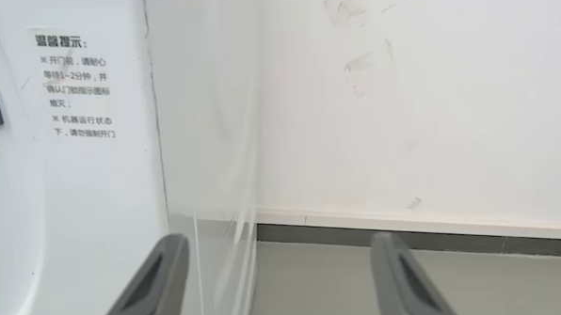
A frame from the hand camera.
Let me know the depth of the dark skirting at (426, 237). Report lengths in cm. 92.9 centimeters
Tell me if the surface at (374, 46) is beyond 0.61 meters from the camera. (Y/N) Y
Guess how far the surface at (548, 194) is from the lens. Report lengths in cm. 88.6 centimeters
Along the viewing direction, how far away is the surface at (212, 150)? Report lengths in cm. 36.7 centimeters
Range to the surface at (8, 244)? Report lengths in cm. 27.8 centimeters
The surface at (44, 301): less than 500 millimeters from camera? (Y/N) Y
